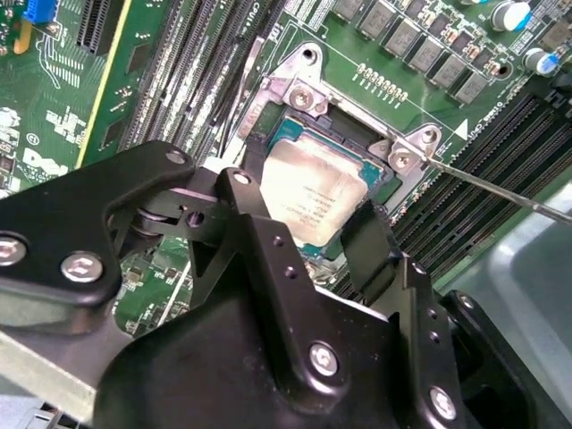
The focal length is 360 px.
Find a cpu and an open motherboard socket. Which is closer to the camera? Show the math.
Cpu: pixel (314, 200), depth ≈ 14.8 cm
Open motherboard socket: pixel (295, 98), depth ≈ 12.7 cm
Depths: 12.7 < 14.8
Closer to the camera: open motherboard socket
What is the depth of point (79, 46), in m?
0.119
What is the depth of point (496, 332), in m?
0.102
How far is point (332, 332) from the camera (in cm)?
6.8
